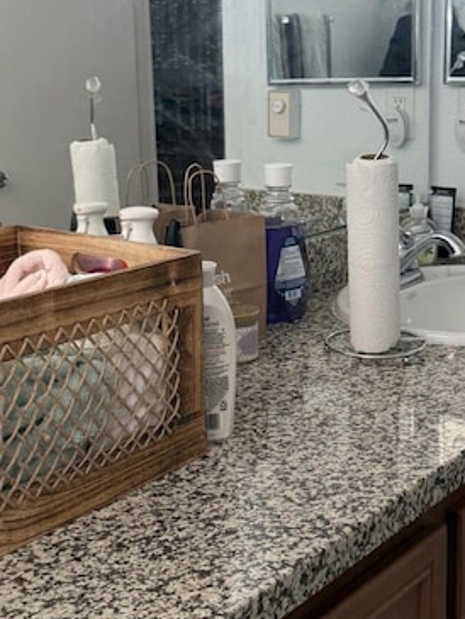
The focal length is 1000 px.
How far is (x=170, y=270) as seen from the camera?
3.56 feet

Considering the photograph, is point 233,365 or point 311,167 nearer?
point 233,365

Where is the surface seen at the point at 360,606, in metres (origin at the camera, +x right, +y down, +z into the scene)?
(0.14, 0.31, 1.10)

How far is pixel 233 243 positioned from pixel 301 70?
478mm

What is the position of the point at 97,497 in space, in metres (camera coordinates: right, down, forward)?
(-0.14, 0.19, 1.06)

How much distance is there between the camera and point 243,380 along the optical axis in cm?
149

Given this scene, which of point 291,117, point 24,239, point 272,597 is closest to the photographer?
point 272,597

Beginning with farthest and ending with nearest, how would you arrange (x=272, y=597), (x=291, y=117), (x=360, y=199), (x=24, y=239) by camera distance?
(x=291, y=117) > (x=360, y=199) > (x=24, y=239) > (x=272, y=597)

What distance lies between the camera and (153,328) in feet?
3.54

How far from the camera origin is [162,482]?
1134 millimetres

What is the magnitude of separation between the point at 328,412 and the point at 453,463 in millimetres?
213

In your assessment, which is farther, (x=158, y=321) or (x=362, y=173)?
(x=362, y=173)

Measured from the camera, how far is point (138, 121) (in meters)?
1.48

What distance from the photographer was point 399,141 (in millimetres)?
2145

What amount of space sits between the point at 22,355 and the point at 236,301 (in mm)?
703

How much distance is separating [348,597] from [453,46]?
140cm

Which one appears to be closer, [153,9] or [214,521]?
[214,521]

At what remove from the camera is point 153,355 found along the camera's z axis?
1.08 metres

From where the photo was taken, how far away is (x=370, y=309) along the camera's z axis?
155 cm

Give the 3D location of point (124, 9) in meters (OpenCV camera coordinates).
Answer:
(-0.16, -0.43, 1.42)

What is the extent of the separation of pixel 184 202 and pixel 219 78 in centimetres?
25

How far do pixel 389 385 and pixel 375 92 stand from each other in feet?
2.80

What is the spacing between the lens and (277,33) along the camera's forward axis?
1.84 meters
